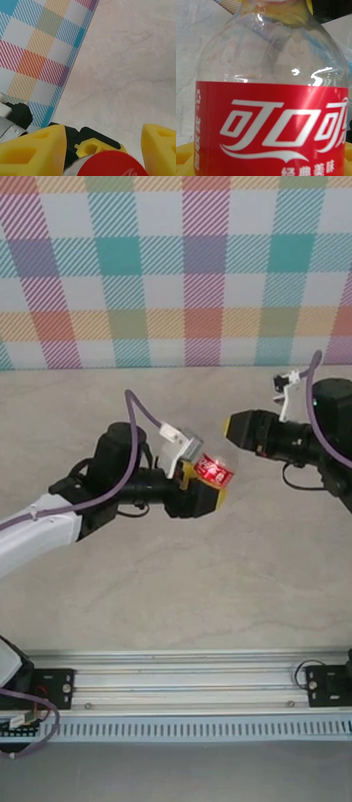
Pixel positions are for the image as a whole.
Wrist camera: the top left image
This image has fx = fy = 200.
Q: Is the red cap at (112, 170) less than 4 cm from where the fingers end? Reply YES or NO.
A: YES
